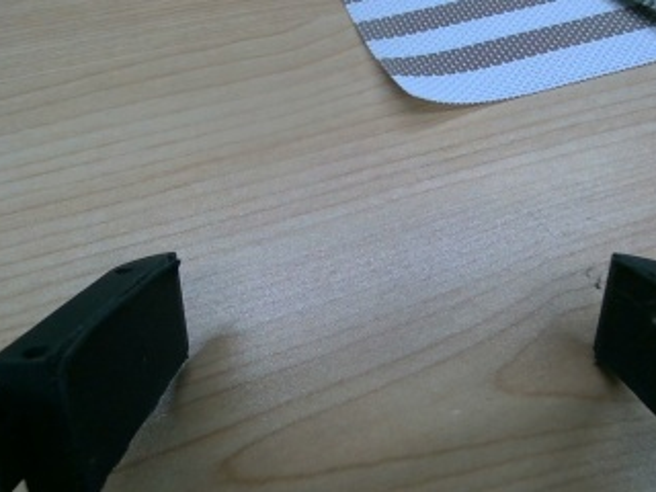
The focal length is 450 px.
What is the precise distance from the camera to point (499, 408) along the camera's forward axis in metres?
0.092

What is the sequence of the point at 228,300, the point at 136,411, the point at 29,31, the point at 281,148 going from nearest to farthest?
the point at 136,411, the point at 228,300, the point at 281,148, the point at 29,31

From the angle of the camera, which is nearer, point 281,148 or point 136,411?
point 136,411

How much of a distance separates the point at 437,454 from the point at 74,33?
175 millimetres

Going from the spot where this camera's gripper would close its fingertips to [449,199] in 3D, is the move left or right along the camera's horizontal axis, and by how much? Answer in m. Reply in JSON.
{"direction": "right", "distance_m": 0.018}

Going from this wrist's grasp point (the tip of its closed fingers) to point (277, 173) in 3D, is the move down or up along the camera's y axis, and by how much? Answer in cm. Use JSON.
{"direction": "up", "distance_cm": 2.8}

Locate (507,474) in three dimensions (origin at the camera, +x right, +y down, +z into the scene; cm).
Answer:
(3.6, 4.5, 8.6)

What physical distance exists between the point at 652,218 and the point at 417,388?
76mm

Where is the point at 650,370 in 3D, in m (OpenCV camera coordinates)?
(0.053, 0.020, 0.070)

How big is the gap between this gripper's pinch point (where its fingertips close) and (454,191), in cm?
3.0

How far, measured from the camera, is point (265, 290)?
0.355 feet

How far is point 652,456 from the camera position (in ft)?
0.280

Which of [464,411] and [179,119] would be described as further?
[179,119]

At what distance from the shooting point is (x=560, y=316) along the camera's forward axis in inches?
3.93

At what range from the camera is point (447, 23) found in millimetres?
147

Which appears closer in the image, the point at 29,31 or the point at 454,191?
the point at 454,191

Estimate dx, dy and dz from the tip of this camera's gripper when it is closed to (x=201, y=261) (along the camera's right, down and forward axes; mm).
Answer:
(-46, -4, 0)

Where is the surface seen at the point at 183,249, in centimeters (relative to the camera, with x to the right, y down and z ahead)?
(-3.7, 0.1, 11.5)

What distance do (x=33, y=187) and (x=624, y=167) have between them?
0.537 ft

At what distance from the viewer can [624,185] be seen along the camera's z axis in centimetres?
11.5

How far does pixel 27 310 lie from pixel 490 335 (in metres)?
0.110

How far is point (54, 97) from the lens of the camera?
0.144 m

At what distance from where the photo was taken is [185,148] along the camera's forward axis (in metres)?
0.131

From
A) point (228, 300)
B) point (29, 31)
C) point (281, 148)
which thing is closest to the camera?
point (228, 300)

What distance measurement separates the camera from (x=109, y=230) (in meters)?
0.119

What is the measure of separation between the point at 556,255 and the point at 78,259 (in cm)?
12.0

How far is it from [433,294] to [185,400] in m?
0.061
